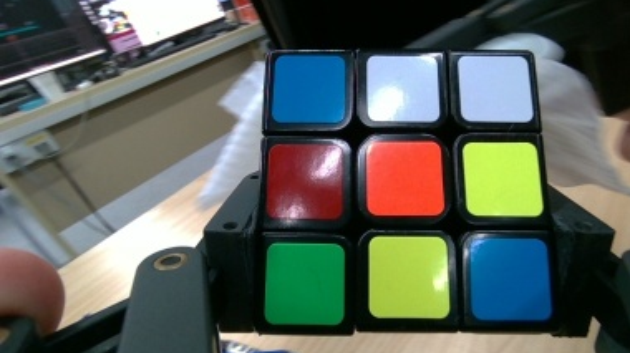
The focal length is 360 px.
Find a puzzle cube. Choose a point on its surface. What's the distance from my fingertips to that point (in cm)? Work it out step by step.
Where the fingertips would meet: pixel (383, 193), depth ≈ 11.2 cm
Puzzle cube: pixel (405, 189), depth ≈ 7.5 cm
Ahead = object depth - fingertip depth = 7.5 - 11.2 = -3.7 cm
Right of the fingertips ≈ 0.1 cm
Down from the fingertips ≈ -0.1 cm
Straight-line distance = sqrt(ahead^2 + right^2 + down^2) = sqrt((-3.7)^2 + 0.1^2 + (-0.1)^2) = 3.7 cm
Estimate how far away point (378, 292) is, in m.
0.071
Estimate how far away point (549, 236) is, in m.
0.073
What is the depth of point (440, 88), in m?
0.079
